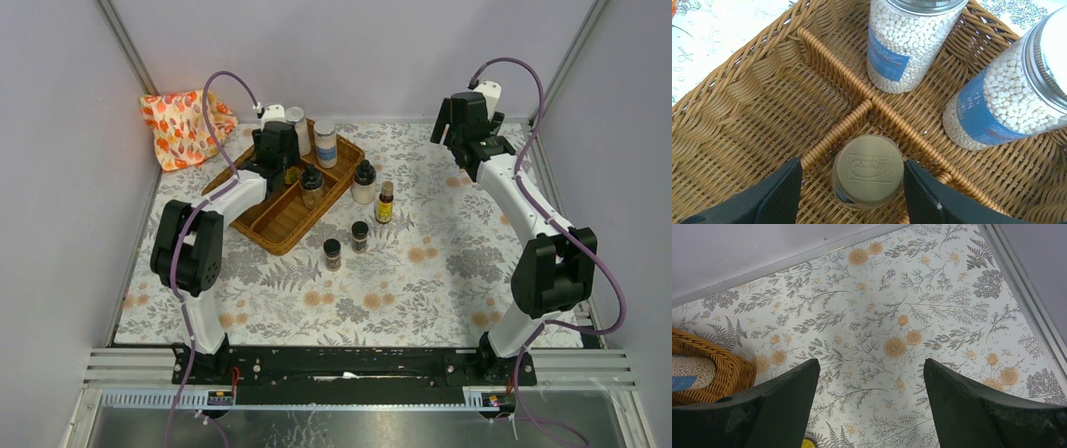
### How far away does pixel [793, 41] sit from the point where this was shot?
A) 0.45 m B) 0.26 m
B)

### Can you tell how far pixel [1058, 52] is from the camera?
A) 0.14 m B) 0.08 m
A)

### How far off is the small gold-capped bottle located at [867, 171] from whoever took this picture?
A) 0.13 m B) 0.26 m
A)

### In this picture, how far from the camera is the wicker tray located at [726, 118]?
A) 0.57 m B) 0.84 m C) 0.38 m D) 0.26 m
D)

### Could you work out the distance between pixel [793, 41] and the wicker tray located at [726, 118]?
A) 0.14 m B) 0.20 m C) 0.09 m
C)

